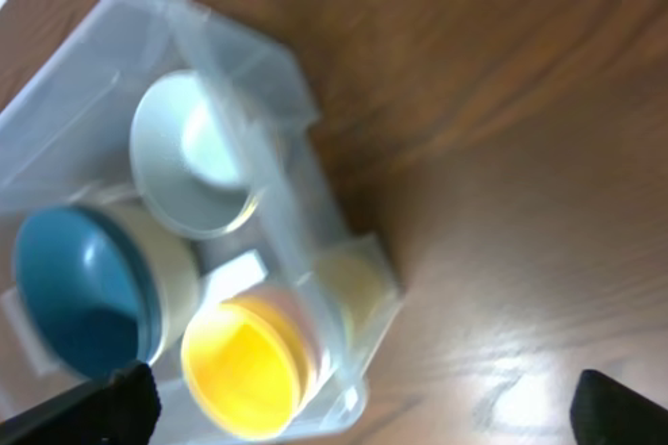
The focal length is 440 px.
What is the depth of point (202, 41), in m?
0.226
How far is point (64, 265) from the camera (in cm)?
42.5
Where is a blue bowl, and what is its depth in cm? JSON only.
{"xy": [81, 269], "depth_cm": 44.0}
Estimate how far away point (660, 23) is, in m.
0.249
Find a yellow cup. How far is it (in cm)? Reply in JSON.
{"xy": [246, 360], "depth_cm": 26.3}
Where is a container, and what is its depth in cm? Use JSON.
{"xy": [45, 161], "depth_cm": 37.3}
